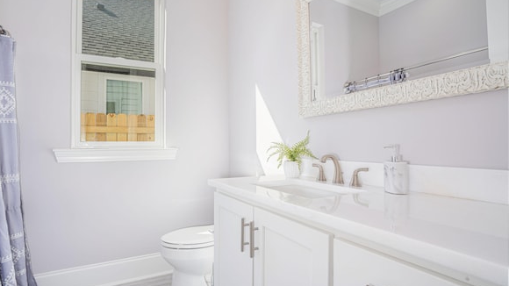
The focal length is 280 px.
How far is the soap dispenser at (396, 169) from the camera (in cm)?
106.4
